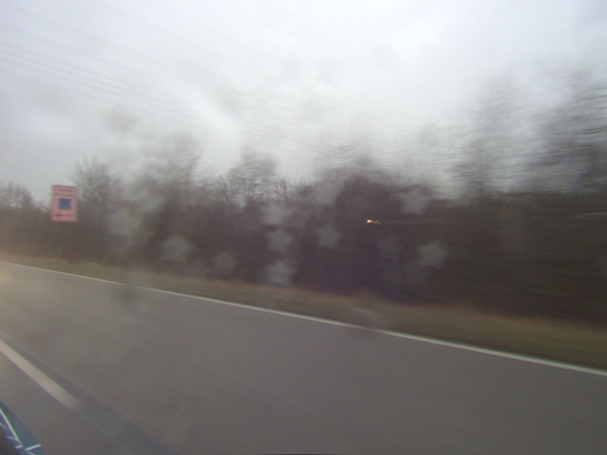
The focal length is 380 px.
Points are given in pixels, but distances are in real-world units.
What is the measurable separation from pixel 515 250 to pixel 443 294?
1912 millimetres

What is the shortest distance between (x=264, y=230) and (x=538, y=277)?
865 centimetres

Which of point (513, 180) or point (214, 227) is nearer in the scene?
point (513, 180)

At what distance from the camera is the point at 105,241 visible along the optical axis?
24.9 metres

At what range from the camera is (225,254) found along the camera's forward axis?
15131 mm

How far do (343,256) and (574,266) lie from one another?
19.2 feet

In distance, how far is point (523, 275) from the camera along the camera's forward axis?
29.5 ft

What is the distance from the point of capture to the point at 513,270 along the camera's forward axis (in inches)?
346

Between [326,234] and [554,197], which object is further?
[326,234]

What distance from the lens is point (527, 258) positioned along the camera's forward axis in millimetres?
8719

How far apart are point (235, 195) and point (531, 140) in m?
15.5

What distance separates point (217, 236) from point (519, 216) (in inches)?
457

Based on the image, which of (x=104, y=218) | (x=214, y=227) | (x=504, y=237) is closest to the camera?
(x=504, y=237)

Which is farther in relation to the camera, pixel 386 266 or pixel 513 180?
pixel 386 266

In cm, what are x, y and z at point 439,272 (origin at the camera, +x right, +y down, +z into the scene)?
(347, 110, 966)

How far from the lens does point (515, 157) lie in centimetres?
958

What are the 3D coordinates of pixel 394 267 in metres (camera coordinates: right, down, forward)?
(2.64, 1.12, 11.01)

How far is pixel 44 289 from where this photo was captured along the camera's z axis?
1105 centimetres

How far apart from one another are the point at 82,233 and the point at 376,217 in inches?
933

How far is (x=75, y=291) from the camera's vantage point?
10171mm

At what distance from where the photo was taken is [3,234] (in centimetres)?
4074

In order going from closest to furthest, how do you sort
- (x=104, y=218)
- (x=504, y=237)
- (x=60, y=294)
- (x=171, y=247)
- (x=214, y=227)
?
(x=504, y=237)
(x=60, y=294)
(x=214, y=227)
(x=171, y=247)
(x=104, y=218)

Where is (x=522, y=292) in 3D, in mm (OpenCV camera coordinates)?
(5344, 1528, 9245)
